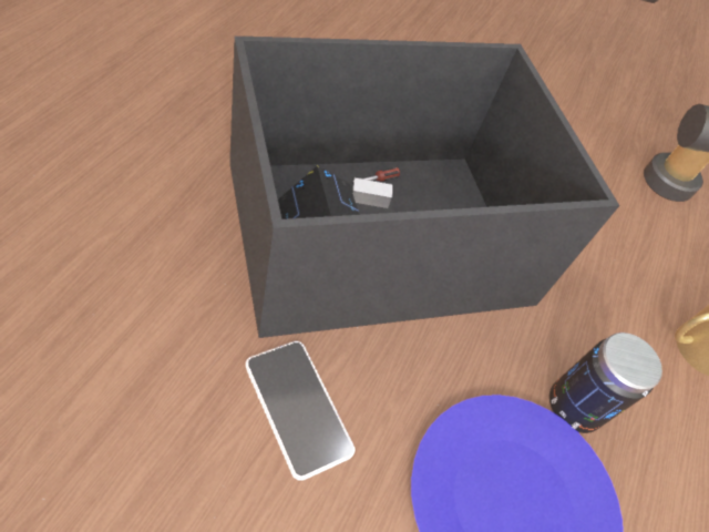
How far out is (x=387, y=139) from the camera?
926 millimetres

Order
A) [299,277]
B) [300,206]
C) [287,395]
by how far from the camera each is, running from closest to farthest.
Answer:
1. [299,277]
2. [287,395]
3. [300,206]

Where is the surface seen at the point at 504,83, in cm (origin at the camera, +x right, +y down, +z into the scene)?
(22.0, -26.7, 87.5)

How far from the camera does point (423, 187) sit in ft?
3.12

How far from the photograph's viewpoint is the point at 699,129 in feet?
3.13

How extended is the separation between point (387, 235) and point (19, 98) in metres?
0.64

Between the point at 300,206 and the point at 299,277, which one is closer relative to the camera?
the point at 299,277

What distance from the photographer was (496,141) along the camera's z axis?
90.8 cm

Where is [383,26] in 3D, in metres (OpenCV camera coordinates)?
(0.059, -0.481, 1.199)

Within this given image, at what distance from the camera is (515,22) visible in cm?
130.6

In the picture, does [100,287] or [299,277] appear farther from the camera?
[100,287]

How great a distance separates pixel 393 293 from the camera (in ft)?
2.40

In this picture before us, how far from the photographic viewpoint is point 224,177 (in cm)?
88.6

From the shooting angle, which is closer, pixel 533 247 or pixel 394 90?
pixel 533 247

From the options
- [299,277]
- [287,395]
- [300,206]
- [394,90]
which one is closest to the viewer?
[299,277]

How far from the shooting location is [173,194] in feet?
2.79

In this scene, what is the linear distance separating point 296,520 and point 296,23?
0.90 m

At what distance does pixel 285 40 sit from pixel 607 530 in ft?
2.27

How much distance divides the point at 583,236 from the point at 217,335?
0.46 metres

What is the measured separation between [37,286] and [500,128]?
26.34 inches

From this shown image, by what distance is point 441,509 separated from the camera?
0.66 m

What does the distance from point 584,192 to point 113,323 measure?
59.1 cm

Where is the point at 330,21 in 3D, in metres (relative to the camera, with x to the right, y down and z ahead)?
(-0.047, -0.479, 1.172)
